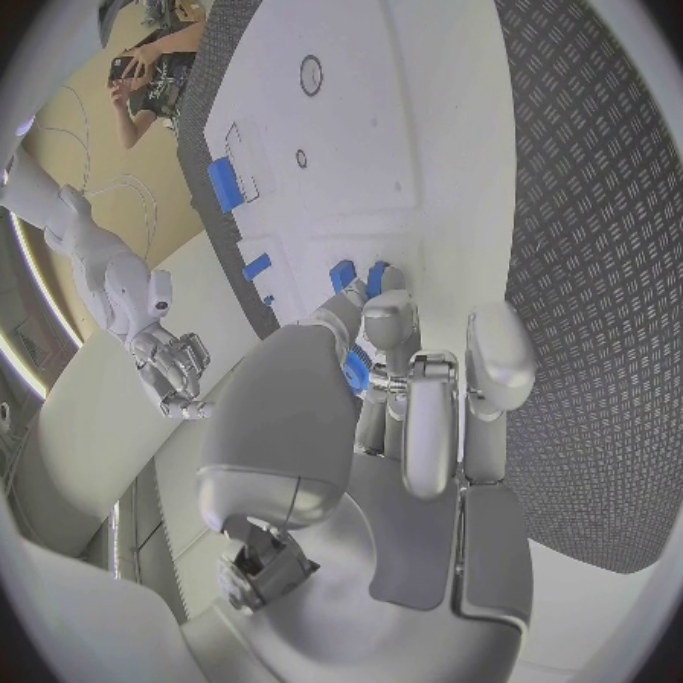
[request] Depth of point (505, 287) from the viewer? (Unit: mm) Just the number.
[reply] 92
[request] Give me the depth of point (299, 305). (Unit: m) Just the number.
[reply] 0.275
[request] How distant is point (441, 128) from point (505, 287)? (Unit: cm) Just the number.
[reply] 7.5
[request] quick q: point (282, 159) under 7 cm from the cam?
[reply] No
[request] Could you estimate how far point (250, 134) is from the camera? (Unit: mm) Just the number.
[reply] 151
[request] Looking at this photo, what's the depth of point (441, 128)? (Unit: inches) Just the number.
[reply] 2.8
